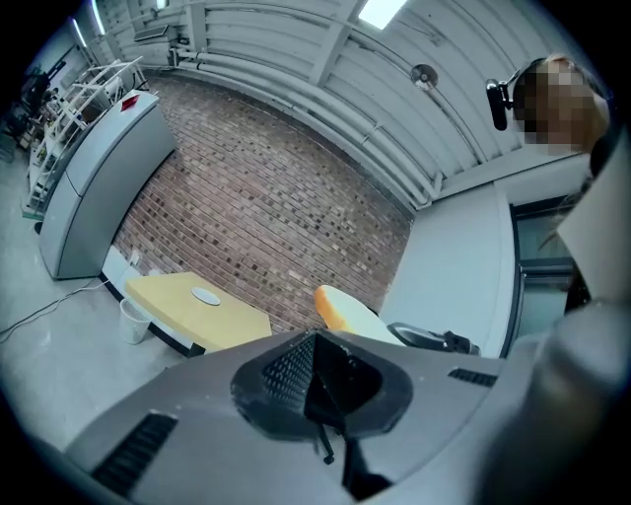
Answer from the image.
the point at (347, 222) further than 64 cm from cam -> yes
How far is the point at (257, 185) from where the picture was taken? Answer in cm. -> 125
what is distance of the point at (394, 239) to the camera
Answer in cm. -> 171
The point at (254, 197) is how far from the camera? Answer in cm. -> 123
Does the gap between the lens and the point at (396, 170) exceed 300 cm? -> no
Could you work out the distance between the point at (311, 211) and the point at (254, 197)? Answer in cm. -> 53
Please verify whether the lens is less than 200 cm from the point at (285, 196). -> yes
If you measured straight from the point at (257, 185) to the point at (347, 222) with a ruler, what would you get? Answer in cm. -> 95
